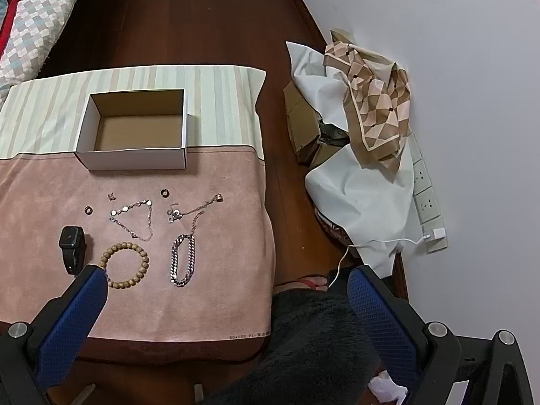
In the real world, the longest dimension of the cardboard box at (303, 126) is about 9.9 inches.
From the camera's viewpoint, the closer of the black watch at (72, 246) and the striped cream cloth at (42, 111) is the black watch.
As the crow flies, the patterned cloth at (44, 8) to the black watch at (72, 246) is 30.9 inches.
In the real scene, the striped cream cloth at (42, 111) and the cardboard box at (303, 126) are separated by 29.8 inches, point to point.
